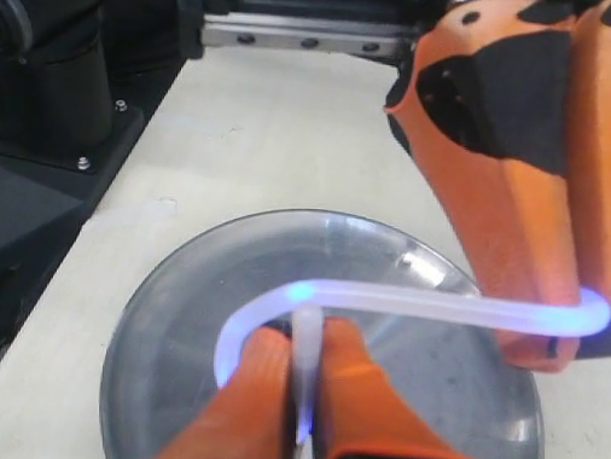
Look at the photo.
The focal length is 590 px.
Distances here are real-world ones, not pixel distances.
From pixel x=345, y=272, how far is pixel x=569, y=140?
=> About 31.6 centimeters
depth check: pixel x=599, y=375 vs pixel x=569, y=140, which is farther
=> Pixel x=599, y=375
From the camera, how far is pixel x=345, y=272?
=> About 44.1 centimeters
